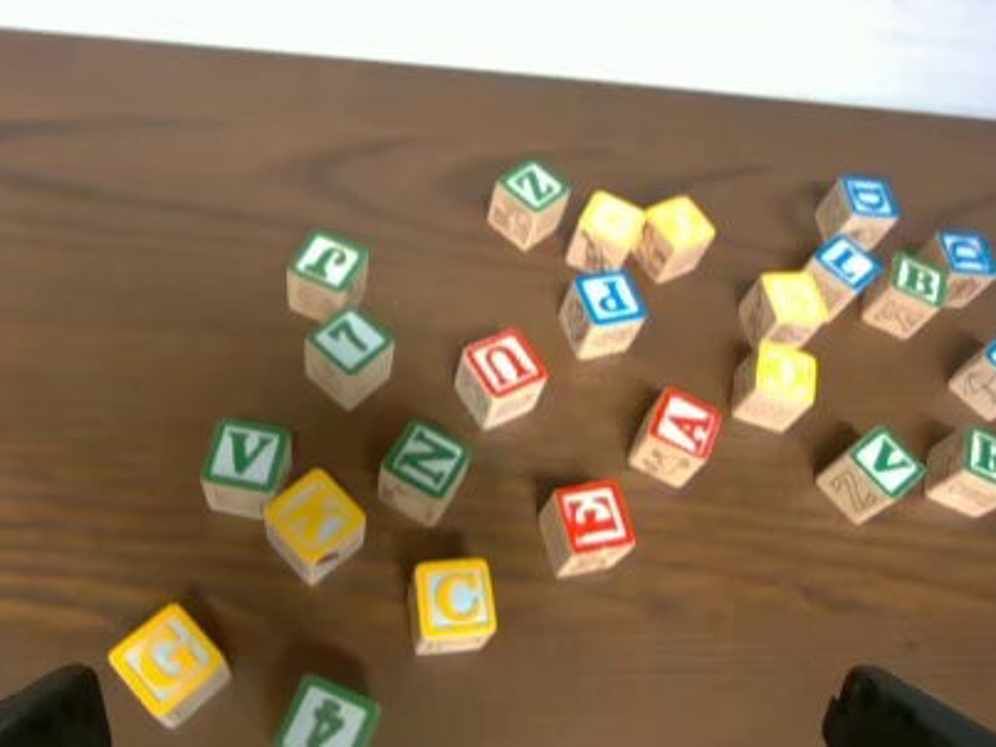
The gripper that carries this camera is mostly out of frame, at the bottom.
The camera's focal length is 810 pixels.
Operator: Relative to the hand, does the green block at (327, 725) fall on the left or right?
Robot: left
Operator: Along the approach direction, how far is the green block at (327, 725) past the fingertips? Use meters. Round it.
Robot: 0.14 metres
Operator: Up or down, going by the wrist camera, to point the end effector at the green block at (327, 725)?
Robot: down
